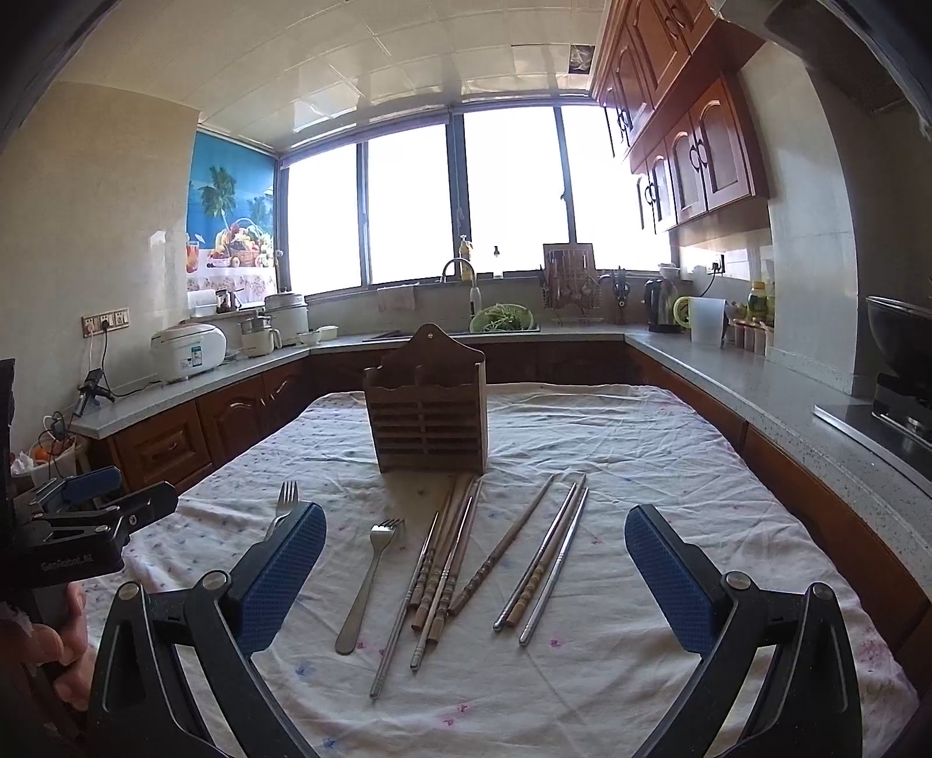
Someone behind the camera has a finger on the rice cooker at column 186, row 351. Should I tell them to slide it right or left to reach the metal fork at column 380, row 535?
right
Does the rice cooker at column 186, row 351 fail to be nearer the lens than the metal fork at column 380, row 535?
yes
Is it correct to say that the rice cooker at column 186, row 351 sits farther from the camera than the metal fork at column 380, row 535?
yes
To close the gap between the metal fork at column 380, row 535 and the rice cooker at column 186, row 351 by moving only the metal fork at column 380, row 535, which way should the arm slide it in the image, right or left?
left
